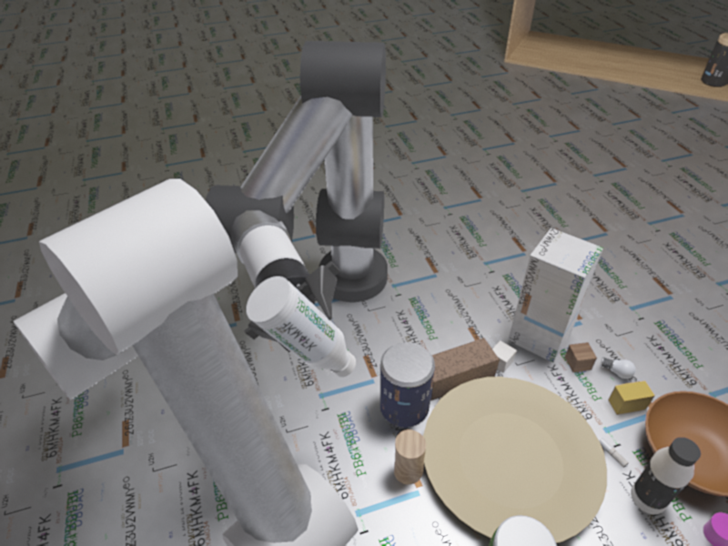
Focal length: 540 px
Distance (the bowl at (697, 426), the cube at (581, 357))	17.8 centimetres
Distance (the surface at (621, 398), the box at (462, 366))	22.7 centimetres
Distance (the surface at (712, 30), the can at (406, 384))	189.8 centimetres
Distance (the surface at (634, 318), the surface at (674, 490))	35.2 centimetres
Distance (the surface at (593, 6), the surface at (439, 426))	193.6 centimetres
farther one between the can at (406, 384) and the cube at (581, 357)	the cube
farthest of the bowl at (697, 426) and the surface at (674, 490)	the bowl at (697, 426)
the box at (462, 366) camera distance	80.2 centimetres
